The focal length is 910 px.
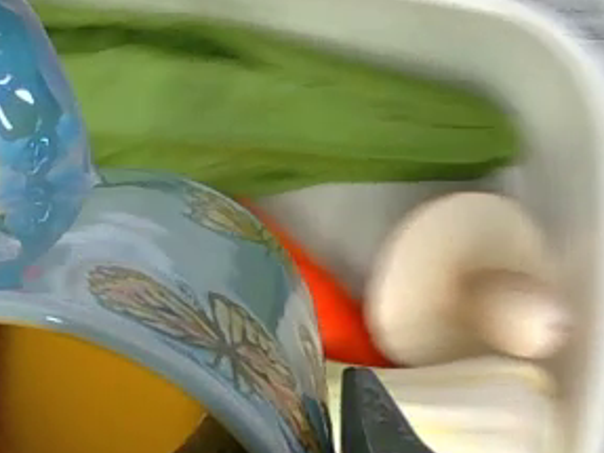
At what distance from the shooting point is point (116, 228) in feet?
0.42

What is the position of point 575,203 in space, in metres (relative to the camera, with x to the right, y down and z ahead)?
(0.108, -0.009, 0.360)

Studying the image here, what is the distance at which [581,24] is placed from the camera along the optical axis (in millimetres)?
414

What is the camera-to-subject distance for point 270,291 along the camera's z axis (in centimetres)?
13.9

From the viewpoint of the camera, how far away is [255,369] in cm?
11.5

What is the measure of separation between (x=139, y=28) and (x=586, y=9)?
7.87 inches

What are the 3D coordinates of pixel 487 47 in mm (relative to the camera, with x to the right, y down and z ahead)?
(75, -72, 371)

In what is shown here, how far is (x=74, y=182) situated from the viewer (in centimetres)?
13.5

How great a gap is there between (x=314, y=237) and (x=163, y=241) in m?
0.28

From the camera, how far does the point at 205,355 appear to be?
107 mm

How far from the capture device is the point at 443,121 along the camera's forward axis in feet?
1.24

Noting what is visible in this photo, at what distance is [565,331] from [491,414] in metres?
0.04

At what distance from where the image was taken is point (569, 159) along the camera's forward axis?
1.207 feet

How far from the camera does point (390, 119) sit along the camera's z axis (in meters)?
0.37

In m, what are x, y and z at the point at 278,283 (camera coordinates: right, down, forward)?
(-0.004, 0.009, 0.145)

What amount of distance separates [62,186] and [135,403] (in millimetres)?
47

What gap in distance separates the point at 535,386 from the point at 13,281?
0.850 feet

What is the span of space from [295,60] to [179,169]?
0.07 m
